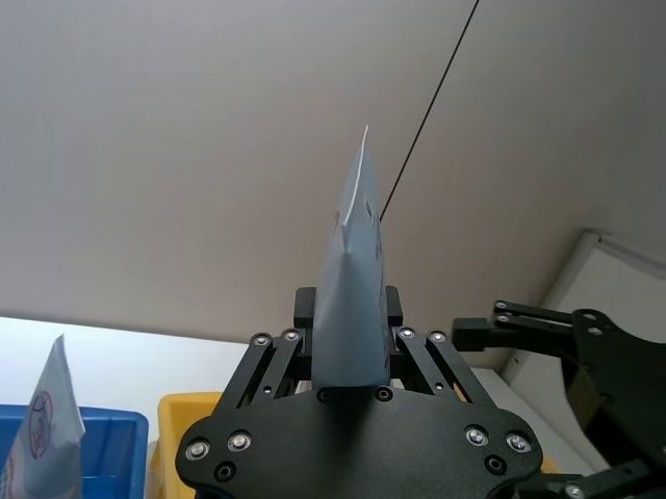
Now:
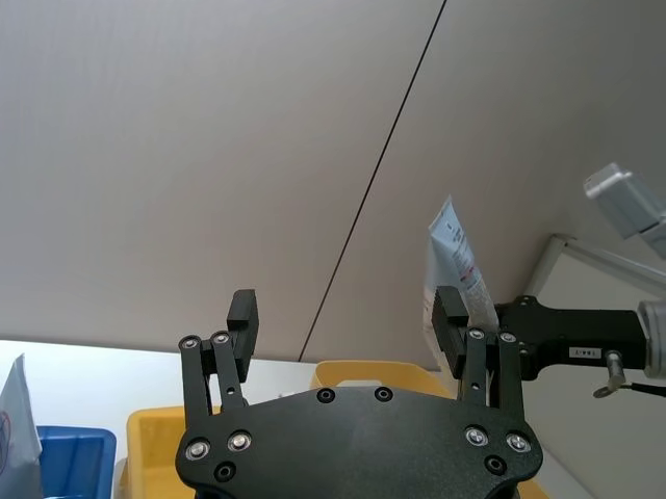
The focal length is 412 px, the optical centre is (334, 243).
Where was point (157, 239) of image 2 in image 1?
[186, 224]
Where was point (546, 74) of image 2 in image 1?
[588, 60]
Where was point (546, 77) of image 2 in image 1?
[588, 63]
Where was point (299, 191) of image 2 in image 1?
[328, 179]
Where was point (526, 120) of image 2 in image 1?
[564, 108]
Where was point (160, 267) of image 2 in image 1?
[188, 252]
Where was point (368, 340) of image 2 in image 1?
hidden
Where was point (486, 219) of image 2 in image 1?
[517, 212]
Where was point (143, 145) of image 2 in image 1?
[174, 128]
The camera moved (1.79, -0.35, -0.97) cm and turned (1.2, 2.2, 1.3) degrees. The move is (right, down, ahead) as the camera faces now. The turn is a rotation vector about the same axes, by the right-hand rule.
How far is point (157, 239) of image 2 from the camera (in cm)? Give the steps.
Match in image 1: (186, 224)
Lens distortion: small
Corrected for the turn = (186, 224) rotated by (-1.2, -2.2, -1.3) degrees = (168, 236)
Disparity in x = 168 − 157 = 11 px
Pixels from centre = 168 − 334 = -166 px
Depth = (focal length × move right − pixels from centre × move ahead) ÷ disparity = (412 × 1.79 − (-166) × (-0.97)) ÷ 11 = (737.48 − 161.02) ÷ 11 = 576.46 ÷ 11 = 52.4 cm
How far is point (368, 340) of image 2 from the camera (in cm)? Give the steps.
Match in image 1: hidden, so can't triangulate
Depth ≈ 73.3 cm
